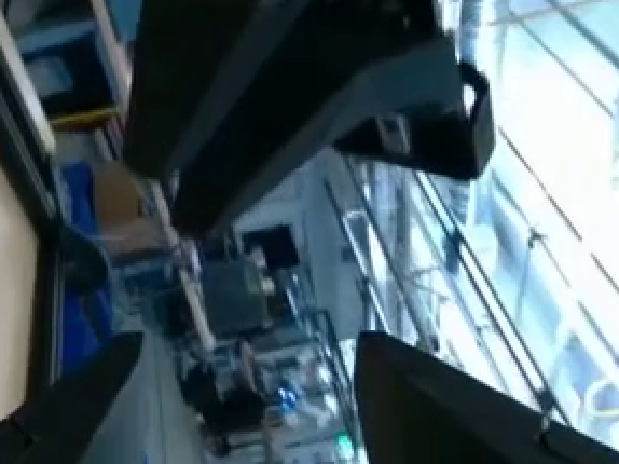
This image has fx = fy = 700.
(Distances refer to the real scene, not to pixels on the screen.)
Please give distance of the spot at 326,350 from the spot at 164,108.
5.28 metres.
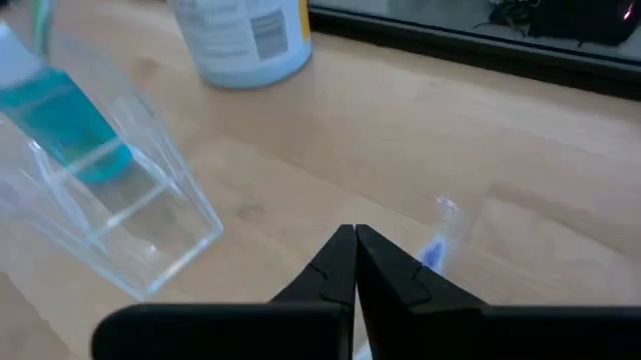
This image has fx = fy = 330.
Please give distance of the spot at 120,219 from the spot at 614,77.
0.33 metres.
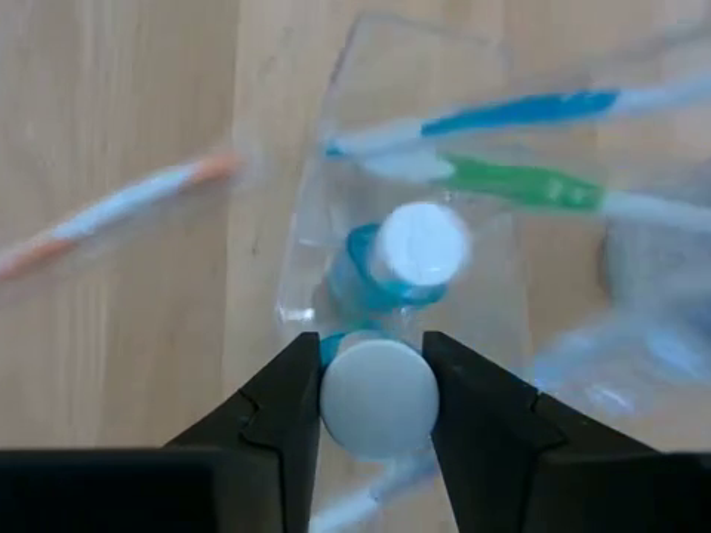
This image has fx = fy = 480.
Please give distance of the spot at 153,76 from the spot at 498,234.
0.18 metres.
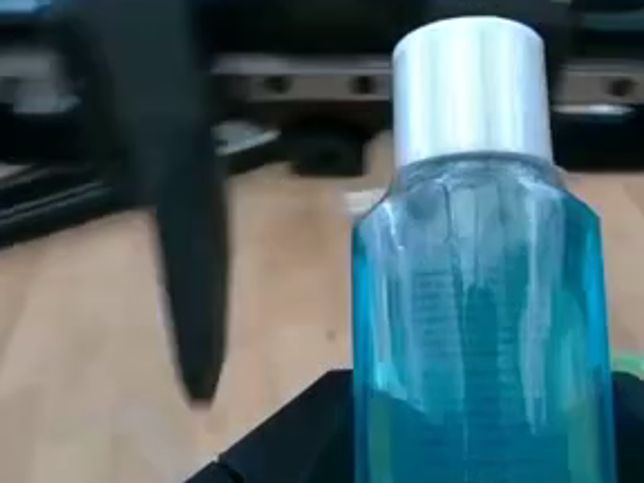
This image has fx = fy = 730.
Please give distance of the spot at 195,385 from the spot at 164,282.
0.02 metres.
